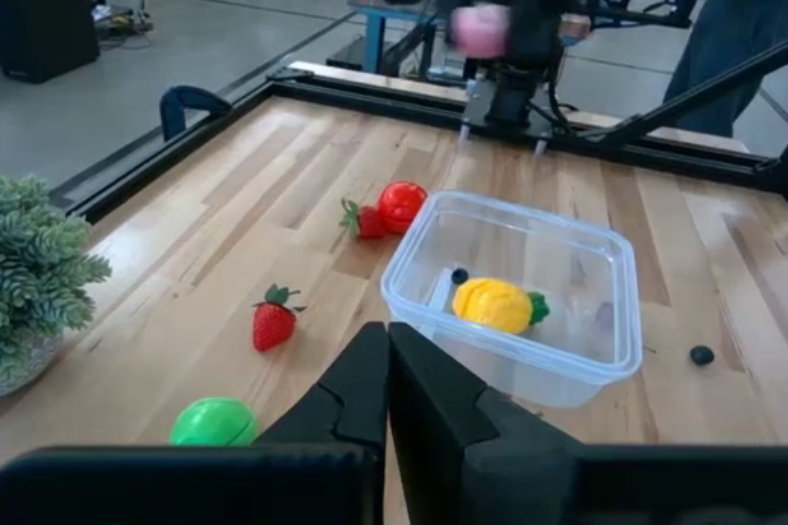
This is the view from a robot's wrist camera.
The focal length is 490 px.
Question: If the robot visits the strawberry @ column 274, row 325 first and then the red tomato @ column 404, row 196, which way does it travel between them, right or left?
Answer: right

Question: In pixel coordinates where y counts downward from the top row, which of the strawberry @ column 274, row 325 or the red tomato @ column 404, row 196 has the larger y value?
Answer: the strawberry

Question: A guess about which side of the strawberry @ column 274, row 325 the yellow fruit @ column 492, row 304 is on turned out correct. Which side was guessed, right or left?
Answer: right

